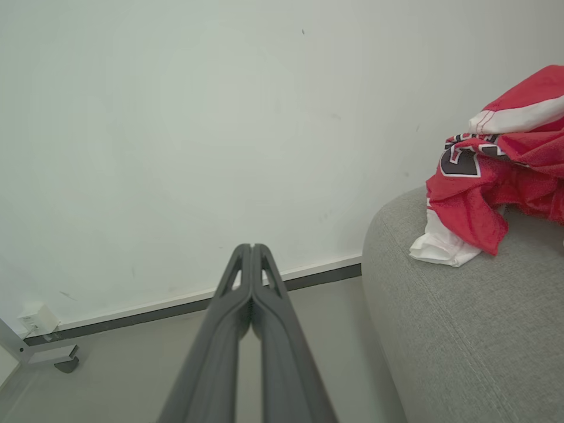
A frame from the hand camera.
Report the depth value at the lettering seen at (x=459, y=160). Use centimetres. 29.4
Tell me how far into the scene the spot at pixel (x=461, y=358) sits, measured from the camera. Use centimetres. 23.5
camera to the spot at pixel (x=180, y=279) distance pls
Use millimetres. 805
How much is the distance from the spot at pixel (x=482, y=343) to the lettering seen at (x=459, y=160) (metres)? 0.167
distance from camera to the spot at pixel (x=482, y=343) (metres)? 0.229
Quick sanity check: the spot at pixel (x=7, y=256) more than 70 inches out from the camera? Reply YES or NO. NO.
